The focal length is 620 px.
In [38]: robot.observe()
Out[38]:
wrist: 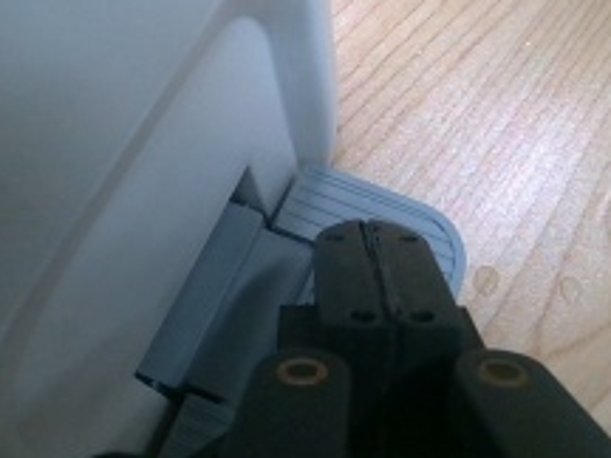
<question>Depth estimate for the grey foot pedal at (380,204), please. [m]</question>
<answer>0.122</answer>
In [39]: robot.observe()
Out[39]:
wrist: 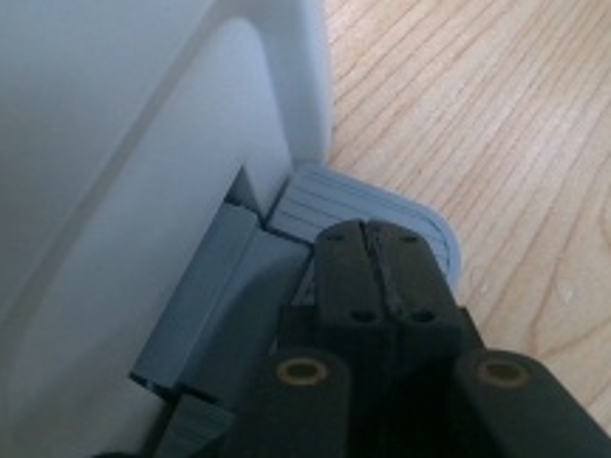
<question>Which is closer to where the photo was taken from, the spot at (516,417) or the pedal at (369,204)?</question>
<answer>spot at (516,417)</answer>
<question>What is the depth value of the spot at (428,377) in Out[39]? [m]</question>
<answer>0.078</answer>
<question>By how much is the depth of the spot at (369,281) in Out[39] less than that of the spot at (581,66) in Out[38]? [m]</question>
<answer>0.063</answer>
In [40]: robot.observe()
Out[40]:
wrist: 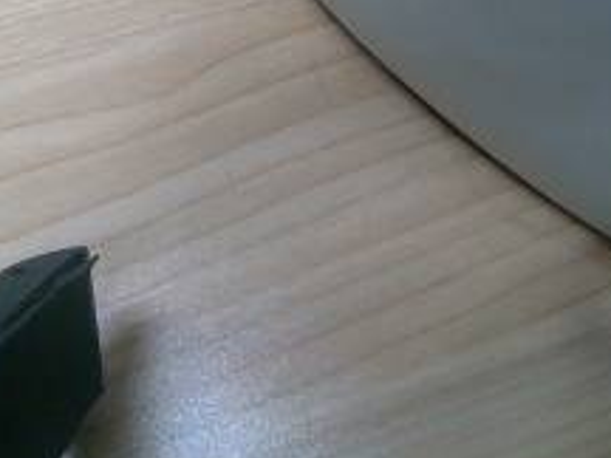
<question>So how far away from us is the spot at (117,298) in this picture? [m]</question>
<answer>0.108</answer>
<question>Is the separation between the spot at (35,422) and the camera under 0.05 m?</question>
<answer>no</answer>
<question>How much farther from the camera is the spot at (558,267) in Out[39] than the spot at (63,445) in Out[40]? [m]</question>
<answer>0.049</answer>
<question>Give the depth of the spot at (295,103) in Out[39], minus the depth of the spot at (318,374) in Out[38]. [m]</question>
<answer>0.039</answer>
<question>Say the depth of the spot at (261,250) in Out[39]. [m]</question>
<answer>0.100</answer>
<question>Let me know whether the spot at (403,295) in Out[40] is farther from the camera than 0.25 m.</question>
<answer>no</answer>
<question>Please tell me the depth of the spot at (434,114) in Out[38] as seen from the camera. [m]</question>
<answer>0.148</answer>
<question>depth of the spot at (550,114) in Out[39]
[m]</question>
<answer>0.143</answer>
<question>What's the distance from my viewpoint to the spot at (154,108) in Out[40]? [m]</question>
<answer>0.127</answer>
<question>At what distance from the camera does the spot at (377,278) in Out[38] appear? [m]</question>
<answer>0.087</answer>
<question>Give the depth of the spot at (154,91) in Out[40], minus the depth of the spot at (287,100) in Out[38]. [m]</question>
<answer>0.023</answer>
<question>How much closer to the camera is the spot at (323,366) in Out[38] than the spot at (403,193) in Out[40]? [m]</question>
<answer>0.046</answer>
